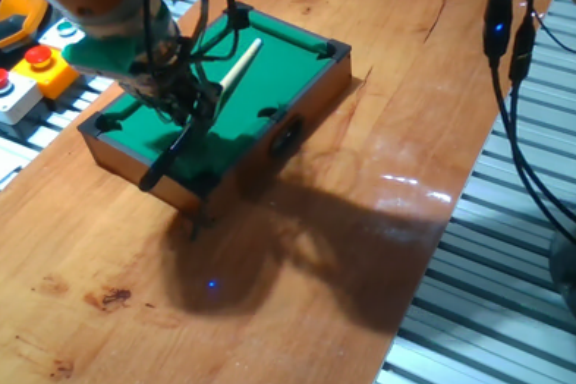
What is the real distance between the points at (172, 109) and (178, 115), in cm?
1.9
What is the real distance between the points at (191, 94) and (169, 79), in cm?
4.9
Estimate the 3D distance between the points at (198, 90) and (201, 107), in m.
0.056
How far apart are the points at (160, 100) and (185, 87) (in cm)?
5.8
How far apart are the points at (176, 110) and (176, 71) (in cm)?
13.8
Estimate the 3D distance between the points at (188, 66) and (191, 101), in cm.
6.8
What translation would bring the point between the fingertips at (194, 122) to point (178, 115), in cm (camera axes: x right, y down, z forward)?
-1.9, -0.9, -1.2
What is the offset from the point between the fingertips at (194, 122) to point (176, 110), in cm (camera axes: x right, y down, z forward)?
-2.0, -1.5, -1.9
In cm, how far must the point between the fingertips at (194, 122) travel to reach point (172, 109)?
4.1
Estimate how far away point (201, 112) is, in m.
0.878
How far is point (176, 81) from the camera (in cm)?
79.6
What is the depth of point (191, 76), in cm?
82.0
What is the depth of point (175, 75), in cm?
78.8
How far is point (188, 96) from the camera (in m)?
0.835
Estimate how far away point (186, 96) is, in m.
0.836
